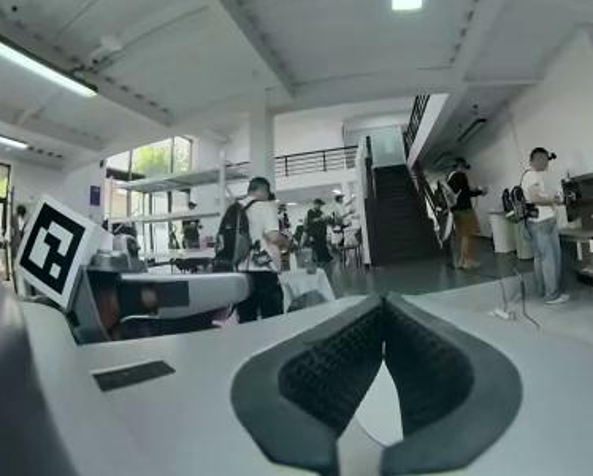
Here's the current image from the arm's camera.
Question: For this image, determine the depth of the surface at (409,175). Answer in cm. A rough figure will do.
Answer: Looks like 484 centimetres.

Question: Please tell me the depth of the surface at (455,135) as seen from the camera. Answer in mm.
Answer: The camera is 3895 millimetres from the surface at (455,135).

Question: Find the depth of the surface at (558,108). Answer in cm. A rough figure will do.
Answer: Close to 144 centimetres.

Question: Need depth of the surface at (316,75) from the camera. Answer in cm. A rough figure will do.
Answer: That's 253 centimetres.

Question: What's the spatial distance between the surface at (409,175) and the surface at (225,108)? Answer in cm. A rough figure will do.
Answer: They're about 395 centimetres apart.

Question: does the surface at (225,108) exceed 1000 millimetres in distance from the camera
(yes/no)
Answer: yes

